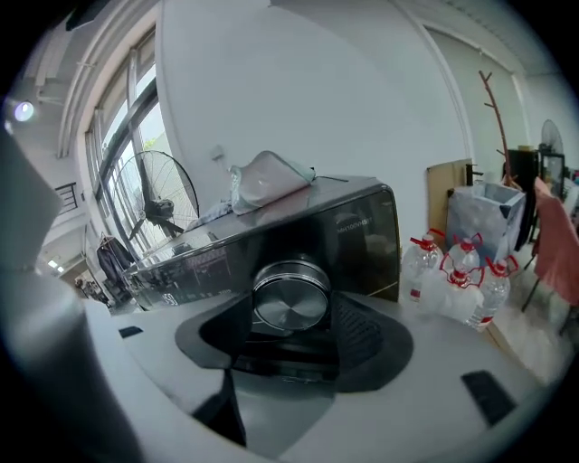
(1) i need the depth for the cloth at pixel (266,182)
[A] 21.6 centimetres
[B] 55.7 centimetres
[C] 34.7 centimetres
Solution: [A] 21.6 centimetres
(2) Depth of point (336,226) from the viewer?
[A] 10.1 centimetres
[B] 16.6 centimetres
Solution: [A] 10.1 centimetres
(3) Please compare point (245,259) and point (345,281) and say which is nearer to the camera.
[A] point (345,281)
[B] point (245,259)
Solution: [B] point (245,259)
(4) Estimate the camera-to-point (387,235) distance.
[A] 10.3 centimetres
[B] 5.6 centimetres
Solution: [A] 10.3 centimetres
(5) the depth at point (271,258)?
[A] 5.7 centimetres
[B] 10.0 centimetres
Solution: [B] 10.0 centimetres
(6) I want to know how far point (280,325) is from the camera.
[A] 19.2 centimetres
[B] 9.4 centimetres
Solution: [B] 9.4 centimetres
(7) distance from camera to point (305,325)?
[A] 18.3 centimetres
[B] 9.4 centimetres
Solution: [B] 9.4 centimetres
